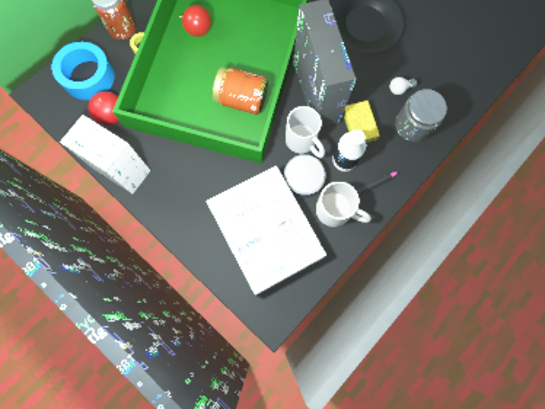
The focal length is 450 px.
Give the 3D distance separating the box near [107, 153] and the jar near [421, 115]. roughly 59.3 centimetres
Camera-to-box near [107, 153] range? roughly 77.7 centimetres
What's the z-distance of the mug near [340, 205] from the camera? roughly 92.0 centimetres
Give me the range from the camera to the jar near [421, 115]. roughly 86.8 centimetres
For this photo, is pixel [319, 18] or pixel [34, 355] closer to the camera? pixel [319, 18]
How much is the distance from the mug near [340, 205] to pixel [161, 89]? roughly 46.1 centimetres
Depth reading at pixel [343, 0]? roughly 102.1 centimetres
I want to know how far pixel [41, 355] is from the camera. roughly 145.3 centimetres
